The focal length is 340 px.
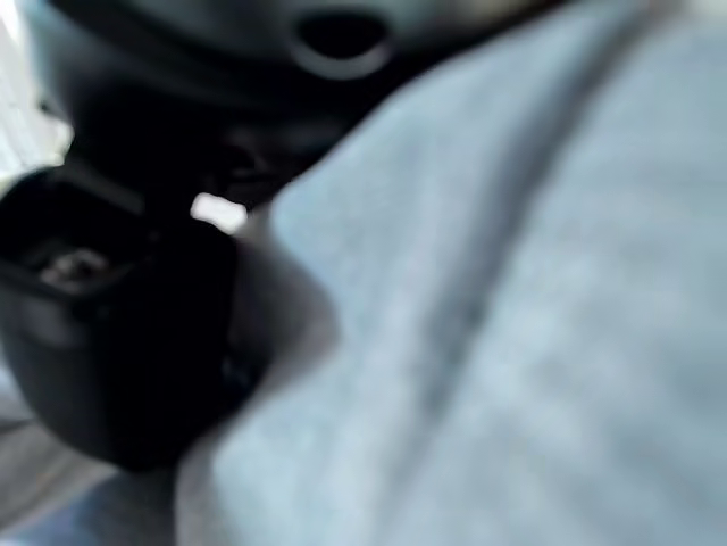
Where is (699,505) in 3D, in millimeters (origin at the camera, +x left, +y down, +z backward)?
(-31, 20, -31)

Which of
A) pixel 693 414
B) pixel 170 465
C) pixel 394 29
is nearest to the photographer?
pixel 693 414

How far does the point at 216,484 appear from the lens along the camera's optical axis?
2.60 inches

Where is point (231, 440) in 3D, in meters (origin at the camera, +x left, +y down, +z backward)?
(0.025, 0.029, -0.065)

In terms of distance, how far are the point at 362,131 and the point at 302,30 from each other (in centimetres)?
1.8

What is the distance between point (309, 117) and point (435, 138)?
26 millimetres

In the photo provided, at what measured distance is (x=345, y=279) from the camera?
0.198ft

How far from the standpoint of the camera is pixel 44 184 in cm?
6.6

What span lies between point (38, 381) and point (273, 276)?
0.045 metres

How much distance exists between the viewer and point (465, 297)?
0.168 feet

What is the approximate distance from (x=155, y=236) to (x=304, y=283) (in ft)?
0.095

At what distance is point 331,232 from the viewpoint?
62mm

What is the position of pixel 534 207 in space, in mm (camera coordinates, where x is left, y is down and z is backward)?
(-24, -11, -48)

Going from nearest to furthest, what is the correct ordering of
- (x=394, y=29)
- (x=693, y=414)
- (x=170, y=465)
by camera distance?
1. (x=693, y=414)
2. (x=394, y=29)
3. (x=170, y=465)

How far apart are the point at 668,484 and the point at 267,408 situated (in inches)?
2.22

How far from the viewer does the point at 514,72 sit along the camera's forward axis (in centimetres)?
4.8

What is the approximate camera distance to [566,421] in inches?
2.07

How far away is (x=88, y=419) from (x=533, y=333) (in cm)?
8.2

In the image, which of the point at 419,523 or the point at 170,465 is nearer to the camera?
the point at 419,523

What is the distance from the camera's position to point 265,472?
6.1 centimetres

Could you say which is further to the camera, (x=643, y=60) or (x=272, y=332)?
(x=272, y=332)

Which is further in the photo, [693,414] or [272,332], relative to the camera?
[272,332]

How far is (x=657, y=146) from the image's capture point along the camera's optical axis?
0.138 feet
